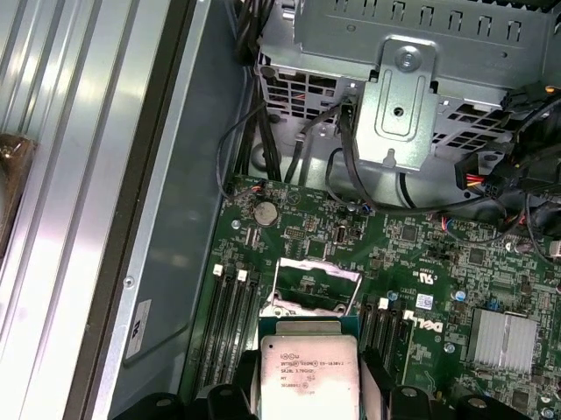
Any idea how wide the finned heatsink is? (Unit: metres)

0.048 metres

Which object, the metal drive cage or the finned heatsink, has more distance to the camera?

The finned heatsink

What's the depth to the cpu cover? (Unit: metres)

0.294 metres

